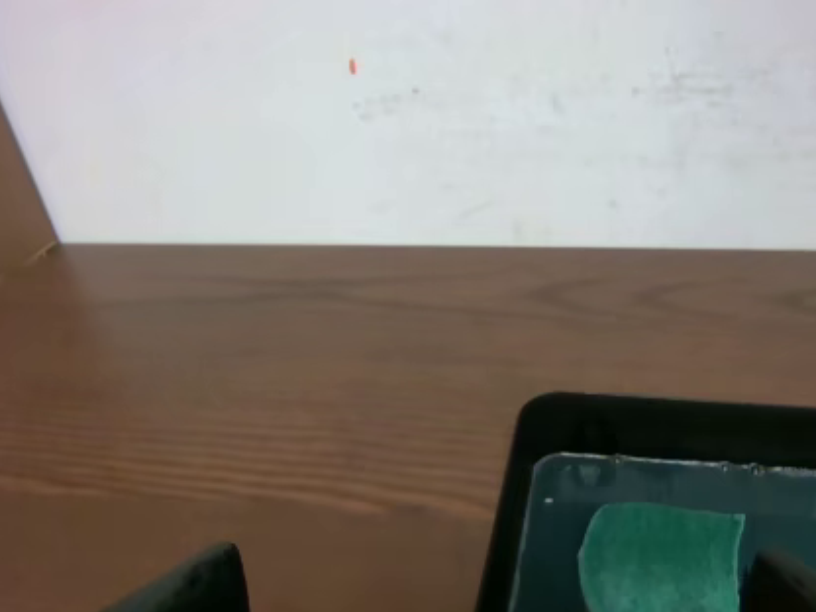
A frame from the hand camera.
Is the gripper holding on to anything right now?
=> No, its dark fingers look spread apart with nothing gripped between them.
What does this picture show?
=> It shows a brown wood-grain surface against a scuffed white wall, with a black tray holding a flat green piece at the lower right.
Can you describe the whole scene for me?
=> A brown wood-grain surface runs up to a white wall that has some grey scuffs and a small orange-red mark. At the lower right is a black tray with a shiny, clear-looking layer or container inside and a flat green piece in it. Dark gripper fingers poke in at the bottom edge, and a brown panel stands at the far left.
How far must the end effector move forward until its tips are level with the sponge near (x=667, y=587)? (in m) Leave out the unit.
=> 0.113
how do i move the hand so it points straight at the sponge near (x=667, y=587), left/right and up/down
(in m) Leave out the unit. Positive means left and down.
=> -0.068, +0.120
